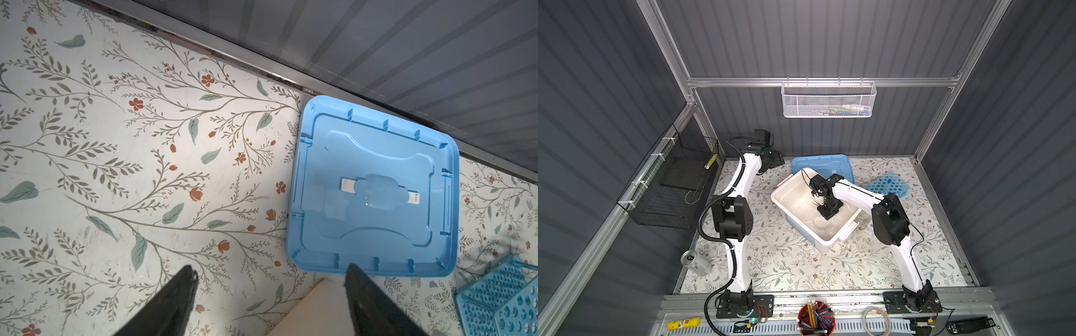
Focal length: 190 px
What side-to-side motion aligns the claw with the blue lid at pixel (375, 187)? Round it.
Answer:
18 cm right
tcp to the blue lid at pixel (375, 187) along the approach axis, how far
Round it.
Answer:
21 cm
